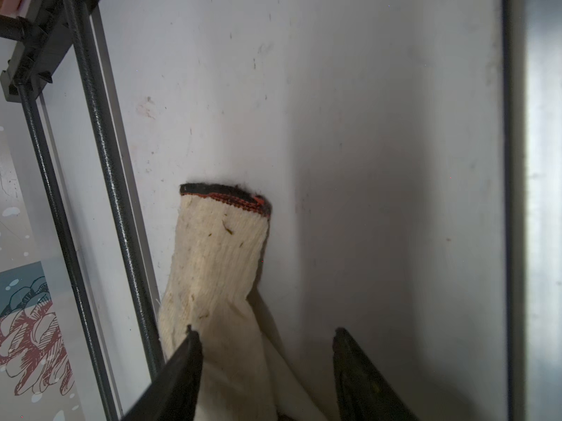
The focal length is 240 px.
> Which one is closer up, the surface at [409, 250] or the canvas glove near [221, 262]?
The surface at [409, 250] sits closer.
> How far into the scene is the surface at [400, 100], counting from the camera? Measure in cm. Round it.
8 centimetres or so.
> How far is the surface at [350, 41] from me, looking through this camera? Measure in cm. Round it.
Maybe 8 centimetres.
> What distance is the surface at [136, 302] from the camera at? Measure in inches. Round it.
Its depth is about 7 inches.
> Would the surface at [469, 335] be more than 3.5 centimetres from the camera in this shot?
Yes
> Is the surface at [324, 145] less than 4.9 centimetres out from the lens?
No
